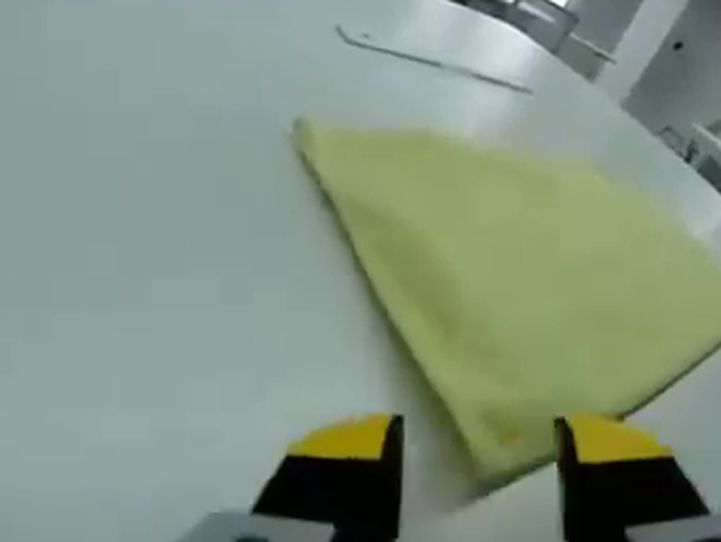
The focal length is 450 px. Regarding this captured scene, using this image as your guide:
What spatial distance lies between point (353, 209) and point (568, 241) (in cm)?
15.4

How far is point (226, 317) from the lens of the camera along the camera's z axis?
158 mm

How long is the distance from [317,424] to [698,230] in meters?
0.503

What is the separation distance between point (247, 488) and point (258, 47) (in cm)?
34.1

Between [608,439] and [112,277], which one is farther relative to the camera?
[112,277]

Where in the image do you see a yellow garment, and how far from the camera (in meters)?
(519,275), 0.227 meters

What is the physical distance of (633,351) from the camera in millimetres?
211

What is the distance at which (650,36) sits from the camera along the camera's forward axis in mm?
3390

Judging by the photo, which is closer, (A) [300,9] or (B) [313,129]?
(B) [313,129]

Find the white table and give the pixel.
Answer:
(55, 222)

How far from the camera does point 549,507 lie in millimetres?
135

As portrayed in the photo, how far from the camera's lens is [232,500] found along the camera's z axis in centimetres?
11.3

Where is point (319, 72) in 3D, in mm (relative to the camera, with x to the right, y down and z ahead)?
(-41, -161, 343)

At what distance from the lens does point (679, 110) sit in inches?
151.03

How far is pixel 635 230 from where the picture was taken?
0.327 m

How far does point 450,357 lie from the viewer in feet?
0.568

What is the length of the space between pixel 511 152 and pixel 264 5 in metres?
0.336

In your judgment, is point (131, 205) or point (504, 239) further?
point (504, 239)

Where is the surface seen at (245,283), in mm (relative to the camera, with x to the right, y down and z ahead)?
(-46, 5, 172)
